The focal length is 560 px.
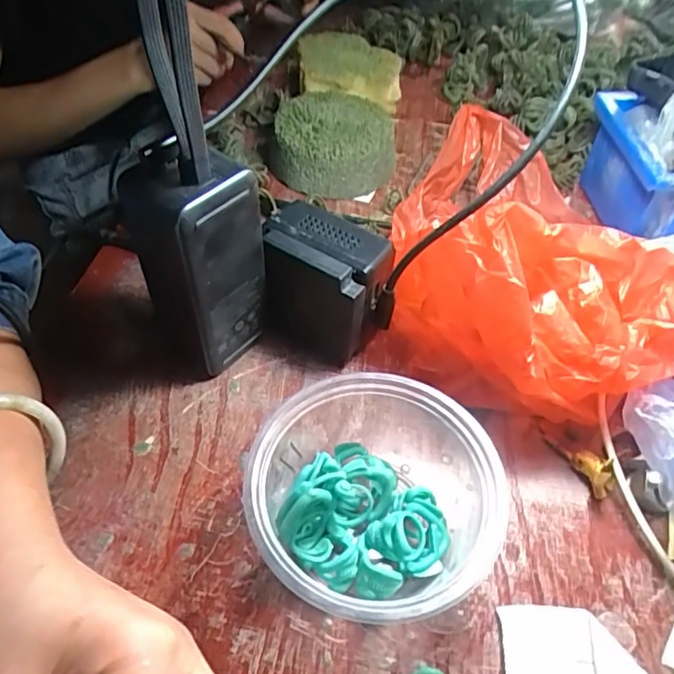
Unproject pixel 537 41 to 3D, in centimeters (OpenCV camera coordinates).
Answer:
(22.2, -32.7, 61.6)

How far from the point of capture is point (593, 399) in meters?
0.32

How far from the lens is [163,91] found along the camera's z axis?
0.24 m

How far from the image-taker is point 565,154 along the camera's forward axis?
1.719ft

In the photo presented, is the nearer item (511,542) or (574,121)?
(511,542)

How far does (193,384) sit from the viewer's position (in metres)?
0.35

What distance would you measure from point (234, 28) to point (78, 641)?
51.7 centimetres

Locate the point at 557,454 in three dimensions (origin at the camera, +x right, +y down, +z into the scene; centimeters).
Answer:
(13.1, 7.0, 33.1)

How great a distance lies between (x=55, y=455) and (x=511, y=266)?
252 mm

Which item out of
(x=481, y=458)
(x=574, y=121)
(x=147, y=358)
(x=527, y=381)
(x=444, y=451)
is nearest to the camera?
(x=481, y=458)

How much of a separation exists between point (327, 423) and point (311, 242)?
109mm

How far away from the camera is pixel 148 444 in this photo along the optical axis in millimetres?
324

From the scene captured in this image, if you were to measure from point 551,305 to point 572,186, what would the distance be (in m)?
0.27

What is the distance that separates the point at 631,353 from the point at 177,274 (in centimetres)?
24.0

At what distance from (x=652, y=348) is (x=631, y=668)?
6.24 inches

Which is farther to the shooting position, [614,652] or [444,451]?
[444,451]

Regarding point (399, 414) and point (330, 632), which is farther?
point (399, 414)

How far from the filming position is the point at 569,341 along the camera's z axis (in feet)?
0.94

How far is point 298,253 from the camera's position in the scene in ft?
1.05

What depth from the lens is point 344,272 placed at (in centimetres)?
31.7

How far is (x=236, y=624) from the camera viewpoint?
10.43 inches

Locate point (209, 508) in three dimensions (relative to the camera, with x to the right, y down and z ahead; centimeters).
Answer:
(-6.9, 9.3, 30.1)

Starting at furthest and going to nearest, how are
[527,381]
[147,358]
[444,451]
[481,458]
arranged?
1. [147,358]
2. [444,451]
3. [527,381]
4. [481,458]
